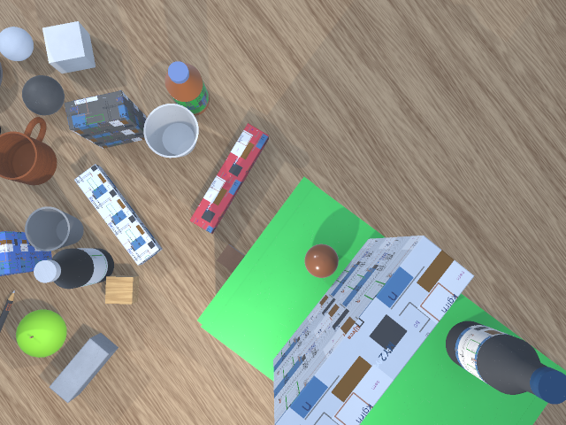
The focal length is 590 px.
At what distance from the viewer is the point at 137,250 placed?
0.979 metres

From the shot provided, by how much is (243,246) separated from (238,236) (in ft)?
0.063

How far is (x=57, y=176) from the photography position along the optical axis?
1.017m

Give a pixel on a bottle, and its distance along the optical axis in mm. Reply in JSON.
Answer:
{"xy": [504, 362], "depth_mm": 595}

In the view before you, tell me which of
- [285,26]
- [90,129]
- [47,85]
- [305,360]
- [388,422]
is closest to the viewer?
[305,360]

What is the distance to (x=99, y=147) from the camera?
102.2 cm

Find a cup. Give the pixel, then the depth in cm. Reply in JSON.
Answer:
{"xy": [52, 228], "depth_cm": 99.5}

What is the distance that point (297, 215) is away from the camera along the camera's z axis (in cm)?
76.4

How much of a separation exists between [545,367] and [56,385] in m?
0.735

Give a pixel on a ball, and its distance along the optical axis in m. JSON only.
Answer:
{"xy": [42, 95], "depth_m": 0.960}

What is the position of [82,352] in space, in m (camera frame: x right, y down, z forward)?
(-0.322, 0.225, 0.940)

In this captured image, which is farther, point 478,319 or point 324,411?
point 478,319

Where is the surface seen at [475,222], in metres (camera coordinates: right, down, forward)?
(0.338, 0.018, 1.027)

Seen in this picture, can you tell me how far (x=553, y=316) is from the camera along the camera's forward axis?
3.349 ft

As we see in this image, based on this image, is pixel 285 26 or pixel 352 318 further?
pixel 285 26

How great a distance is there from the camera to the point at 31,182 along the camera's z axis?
984 mm

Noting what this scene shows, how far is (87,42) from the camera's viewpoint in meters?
1.002

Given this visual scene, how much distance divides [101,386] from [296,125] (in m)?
0.562

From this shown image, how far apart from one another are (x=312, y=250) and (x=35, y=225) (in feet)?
1.580

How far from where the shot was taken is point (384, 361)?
47.9 centimetres
